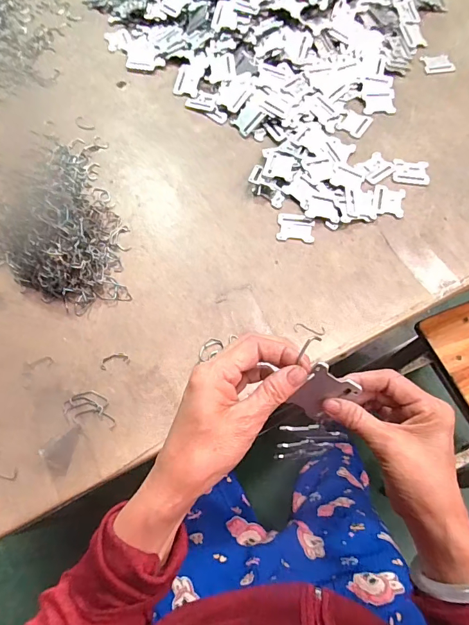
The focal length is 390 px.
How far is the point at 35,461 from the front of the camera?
43.3 cm

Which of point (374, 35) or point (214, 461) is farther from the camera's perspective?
point (374, 35)

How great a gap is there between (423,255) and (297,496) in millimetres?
478

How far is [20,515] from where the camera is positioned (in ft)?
1.35

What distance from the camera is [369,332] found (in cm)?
48.5

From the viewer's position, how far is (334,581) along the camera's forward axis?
440 millimetres

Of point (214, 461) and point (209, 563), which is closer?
point (214, 461)

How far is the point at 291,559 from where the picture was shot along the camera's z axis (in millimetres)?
492

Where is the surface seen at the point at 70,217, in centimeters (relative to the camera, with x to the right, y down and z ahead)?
(-20.7, -12.0, 49.0)

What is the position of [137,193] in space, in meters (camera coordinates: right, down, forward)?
(-0.145, -0.178, 0.580)

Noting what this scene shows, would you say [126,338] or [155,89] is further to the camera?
[155,89]

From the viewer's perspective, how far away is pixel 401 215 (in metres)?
0.55

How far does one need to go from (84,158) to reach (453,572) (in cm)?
66.1

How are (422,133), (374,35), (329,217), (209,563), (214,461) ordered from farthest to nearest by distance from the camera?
(374,35), (422,133), (329,217), (209,563), (214,461)

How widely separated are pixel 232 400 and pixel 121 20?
0.80 metres

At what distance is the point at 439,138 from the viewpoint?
1.993 ft

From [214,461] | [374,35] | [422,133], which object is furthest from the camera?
[374,35]

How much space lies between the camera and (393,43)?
0.68 metres

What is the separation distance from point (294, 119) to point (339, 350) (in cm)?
37.5

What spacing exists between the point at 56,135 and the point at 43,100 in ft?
0.30

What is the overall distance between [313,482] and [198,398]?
0.59 metres

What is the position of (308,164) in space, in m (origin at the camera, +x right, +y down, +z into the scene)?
(0.109, -0.219, 0.574)

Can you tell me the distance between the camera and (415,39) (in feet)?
2.25
